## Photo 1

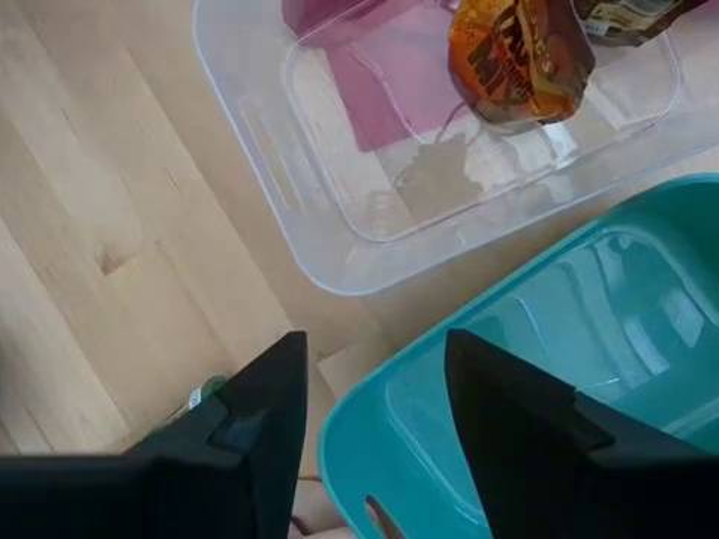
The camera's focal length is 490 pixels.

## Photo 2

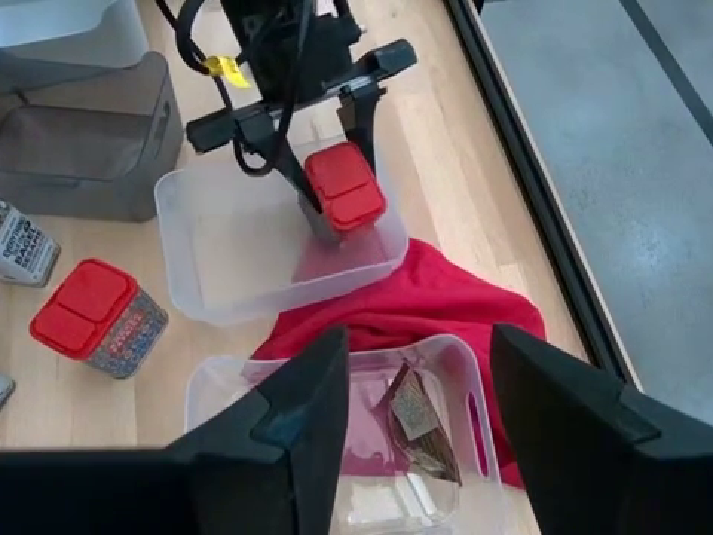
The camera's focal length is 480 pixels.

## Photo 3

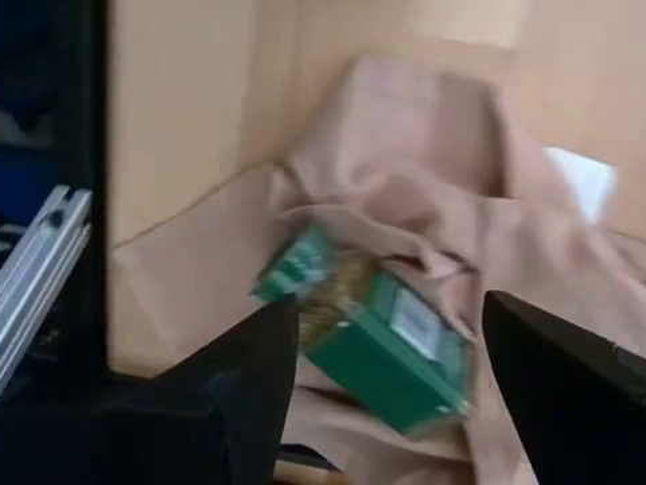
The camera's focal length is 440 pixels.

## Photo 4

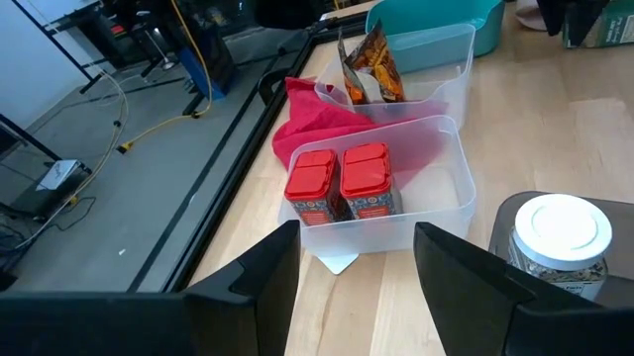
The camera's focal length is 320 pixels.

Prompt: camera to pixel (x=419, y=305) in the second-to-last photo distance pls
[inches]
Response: 7.6 inches

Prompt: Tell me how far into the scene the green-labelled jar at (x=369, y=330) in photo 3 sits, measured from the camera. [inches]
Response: 7.1 inches

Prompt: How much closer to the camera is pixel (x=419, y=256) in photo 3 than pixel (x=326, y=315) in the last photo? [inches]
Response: 5.1 inches

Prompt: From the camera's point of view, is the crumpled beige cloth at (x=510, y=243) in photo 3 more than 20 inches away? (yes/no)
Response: no

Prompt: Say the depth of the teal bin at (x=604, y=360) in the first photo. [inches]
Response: 10.2 inches

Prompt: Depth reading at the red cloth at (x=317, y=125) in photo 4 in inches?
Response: 17.5 inches

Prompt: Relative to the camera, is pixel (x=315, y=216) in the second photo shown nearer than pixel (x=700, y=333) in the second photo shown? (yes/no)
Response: yes

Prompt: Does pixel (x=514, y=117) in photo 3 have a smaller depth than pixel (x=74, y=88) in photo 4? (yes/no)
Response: yes

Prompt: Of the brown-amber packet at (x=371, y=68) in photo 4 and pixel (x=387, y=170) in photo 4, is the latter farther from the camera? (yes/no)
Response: no

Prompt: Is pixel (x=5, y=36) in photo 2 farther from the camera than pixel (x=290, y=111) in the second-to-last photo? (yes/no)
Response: yes

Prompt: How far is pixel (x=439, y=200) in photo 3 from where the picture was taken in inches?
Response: 7.3 inches

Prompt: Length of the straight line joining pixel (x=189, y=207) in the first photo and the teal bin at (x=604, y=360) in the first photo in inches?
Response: 9.7 inches

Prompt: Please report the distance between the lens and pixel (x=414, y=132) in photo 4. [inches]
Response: 14.1 inches

